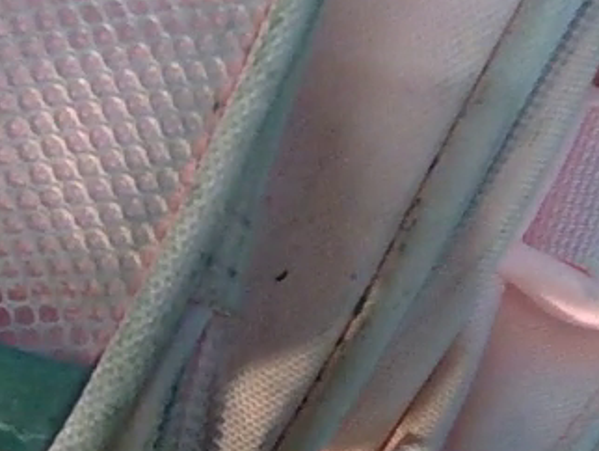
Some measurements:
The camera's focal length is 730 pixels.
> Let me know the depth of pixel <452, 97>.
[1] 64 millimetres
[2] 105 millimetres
2
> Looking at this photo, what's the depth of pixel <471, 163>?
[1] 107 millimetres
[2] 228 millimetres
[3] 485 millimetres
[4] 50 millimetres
1
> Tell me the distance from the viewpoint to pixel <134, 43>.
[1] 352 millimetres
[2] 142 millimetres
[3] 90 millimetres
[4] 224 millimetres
3
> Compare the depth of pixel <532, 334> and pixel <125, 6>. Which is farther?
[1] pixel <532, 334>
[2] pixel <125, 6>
1
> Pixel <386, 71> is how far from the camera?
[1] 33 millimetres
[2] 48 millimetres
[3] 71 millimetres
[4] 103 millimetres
4
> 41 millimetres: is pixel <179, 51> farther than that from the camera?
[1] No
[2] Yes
2
